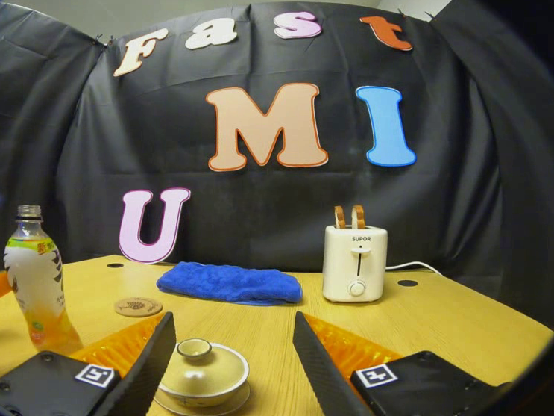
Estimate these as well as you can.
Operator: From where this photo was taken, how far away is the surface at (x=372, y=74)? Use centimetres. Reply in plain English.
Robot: Relative to the camera, the surface at (x=372, y=74) sits at a depth of 68.7 cm.
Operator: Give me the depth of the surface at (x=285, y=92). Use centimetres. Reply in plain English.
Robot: Relative to the camera, the surface at (x=285, y=92) sits at a depth of 76.3 cm.
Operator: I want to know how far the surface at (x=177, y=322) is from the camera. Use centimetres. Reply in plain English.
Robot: The camera sees the surface at (x=177, y=322) at a depth of 34.2 cm.
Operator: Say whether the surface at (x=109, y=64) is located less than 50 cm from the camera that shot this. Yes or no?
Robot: No.
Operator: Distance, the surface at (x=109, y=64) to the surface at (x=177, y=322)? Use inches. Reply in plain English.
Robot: The segment joining the surface at (x=109, y=64) and the surface at (x=177, y=322) has a length of 60.9 in.
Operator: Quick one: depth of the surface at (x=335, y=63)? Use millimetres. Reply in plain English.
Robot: The depth of the surface at (x=335, y=63) is 723 mm.
